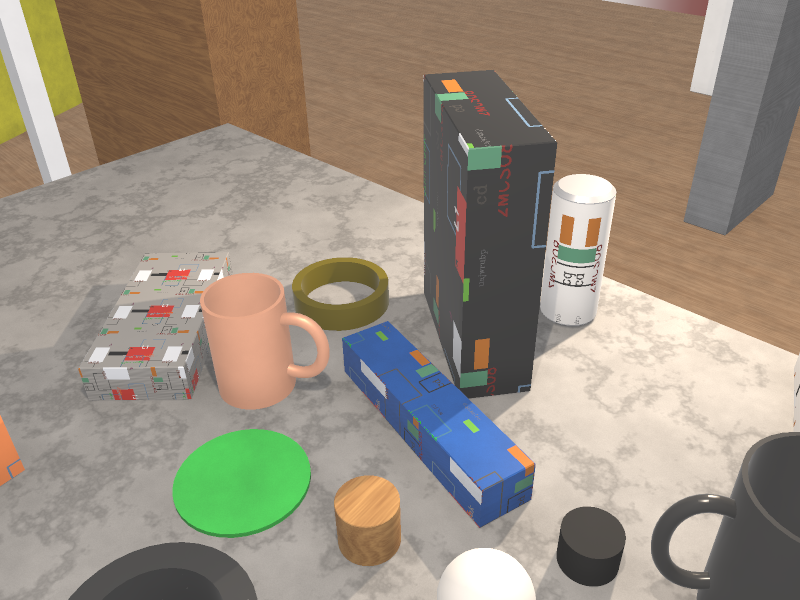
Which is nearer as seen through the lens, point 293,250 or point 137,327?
point 137,327

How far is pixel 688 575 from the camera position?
1.389 ft

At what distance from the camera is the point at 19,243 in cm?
82.9

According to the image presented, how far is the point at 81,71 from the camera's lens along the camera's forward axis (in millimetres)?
2411

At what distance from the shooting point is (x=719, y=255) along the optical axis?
2162mm

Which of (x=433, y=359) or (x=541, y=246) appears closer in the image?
(x=541, y=246)

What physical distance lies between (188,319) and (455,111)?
29.5 centimetres

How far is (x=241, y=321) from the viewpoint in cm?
54.3

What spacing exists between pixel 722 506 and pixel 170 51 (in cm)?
192.5

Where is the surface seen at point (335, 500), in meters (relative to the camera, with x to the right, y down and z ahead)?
(-0.041, 0.128, 0.464)

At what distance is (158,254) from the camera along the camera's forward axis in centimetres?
73.2

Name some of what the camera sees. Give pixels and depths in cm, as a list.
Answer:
- box (440, 424): 52.0 cm
- can (576, 248): 62.6 cm

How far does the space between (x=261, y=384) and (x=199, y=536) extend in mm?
131

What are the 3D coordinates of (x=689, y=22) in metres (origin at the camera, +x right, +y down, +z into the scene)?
(1.758, -1.685, 4.398)

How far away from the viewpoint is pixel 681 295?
199.3cm

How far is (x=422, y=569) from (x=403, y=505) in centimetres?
5.3

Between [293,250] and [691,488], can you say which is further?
[293,250]

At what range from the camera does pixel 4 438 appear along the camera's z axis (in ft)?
1.705
